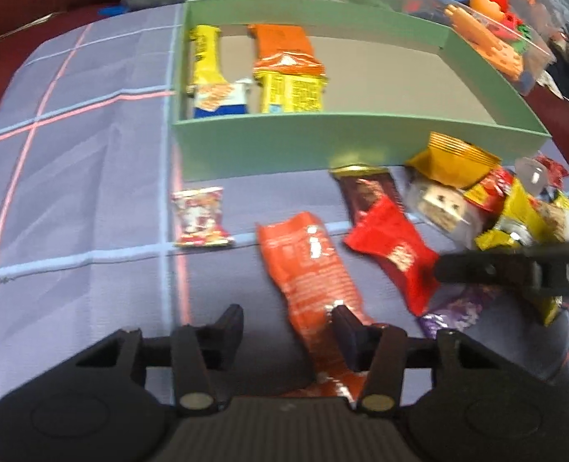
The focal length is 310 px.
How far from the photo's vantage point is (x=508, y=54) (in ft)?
1.59

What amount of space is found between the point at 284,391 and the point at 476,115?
0.38 meters

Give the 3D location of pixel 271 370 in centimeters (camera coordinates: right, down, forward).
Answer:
(-0.8, 7.9, 16.2)

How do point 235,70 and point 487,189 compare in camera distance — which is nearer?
point 487,189

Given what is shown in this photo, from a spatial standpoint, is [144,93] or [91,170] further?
[144,93]

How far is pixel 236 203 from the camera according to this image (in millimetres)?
212

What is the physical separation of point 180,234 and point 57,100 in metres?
0.25

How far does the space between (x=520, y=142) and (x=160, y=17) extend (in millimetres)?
506

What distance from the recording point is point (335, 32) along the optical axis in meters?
0.35

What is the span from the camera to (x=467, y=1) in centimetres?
51.0

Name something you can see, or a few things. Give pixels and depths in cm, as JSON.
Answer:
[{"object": "green box", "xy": [325, 144], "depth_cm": 21.2}, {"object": "small red-and-white sachet", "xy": [200, 217], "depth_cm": 18.6}, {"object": "yellow bar", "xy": [204, 59], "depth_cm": 25.8}, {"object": "checked purple cloth", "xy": [75, 203], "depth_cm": 19.5}, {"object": "yellow pack", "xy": [291, 90], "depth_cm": 24.6}, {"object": "long orange-red packet", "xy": [308, 261], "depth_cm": 18.0}]

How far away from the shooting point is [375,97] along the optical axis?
0.29 m

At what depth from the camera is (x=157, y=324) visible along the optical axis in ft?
0.54

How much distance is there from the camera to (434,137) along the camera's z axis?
0.635ft

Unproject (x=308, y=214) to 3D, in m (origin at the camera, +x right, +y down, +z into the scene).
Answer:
(0.015, -0.010, 0.191)

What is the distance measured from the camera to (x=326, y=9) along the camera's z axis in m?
0.32

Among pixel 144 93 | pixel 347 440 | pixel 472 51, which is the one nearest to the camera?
pixel 347 440

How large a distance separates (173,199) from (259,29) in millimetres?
238
